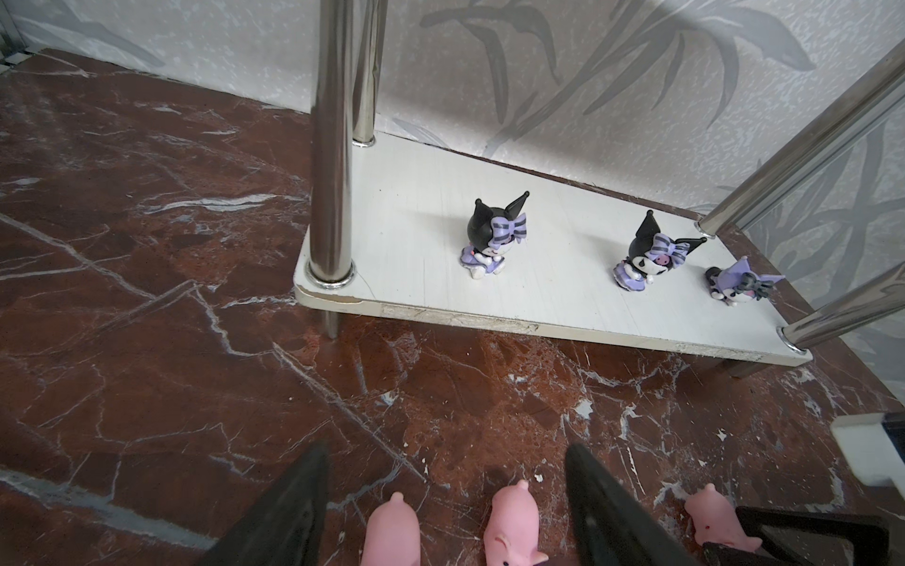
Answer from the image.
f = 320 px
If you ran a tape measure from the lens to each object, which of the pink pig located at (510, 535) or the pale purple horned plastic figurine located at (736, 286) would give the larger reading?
The pale purple horned plastic figurine.
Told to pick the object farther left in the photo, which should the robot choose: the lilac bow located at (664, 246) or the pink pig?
The pink pig.
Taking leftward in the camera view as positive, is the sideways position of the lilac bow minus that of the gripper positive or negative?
Negative.
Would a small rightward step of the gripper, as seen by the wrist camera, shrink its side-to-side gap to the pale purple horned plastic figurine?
Yes.
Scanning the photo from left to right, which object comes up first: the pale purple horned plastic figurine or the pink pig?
The pink pig.
